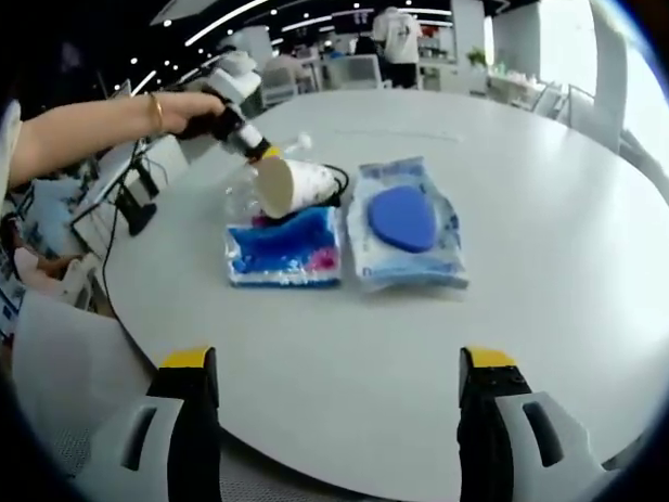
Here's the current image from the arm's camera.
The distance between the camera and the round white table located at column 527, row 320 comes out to 15.4 cm.
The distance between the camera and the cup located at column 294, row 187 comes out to 23.0 cm.
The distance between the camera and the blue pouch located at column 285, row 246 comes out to 24.8 cm.
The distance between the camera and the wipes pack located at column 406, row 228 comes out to 24.1 cm.
